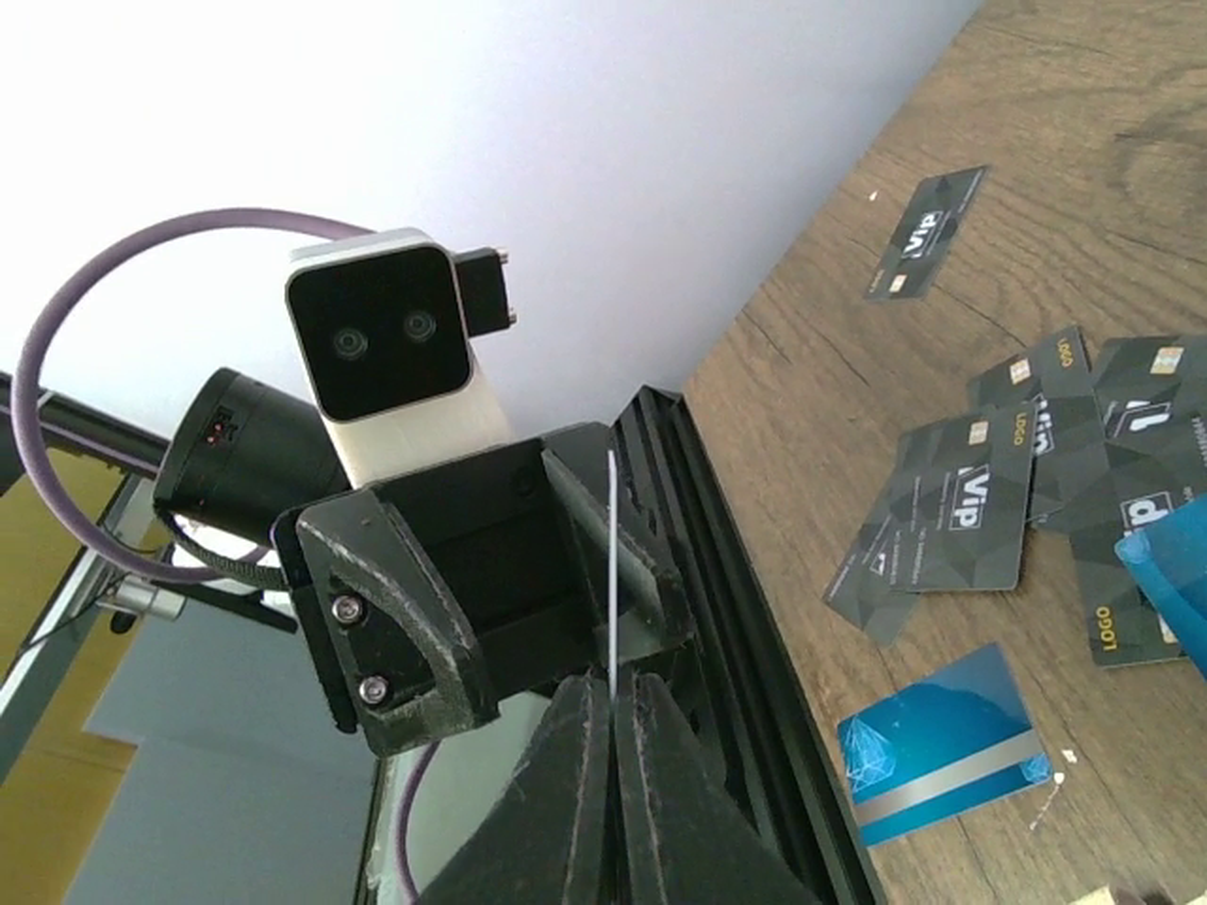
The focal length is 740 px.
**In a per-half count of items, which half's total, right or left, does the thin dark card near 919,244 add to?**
right

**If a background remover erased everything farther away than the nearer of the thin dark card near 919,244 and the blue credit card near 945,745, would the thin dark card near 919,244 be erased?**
yes

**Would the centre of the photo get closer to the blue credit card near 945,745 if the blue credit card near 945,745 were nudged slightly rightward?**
no

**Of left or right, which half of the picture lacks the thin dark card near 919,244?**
left

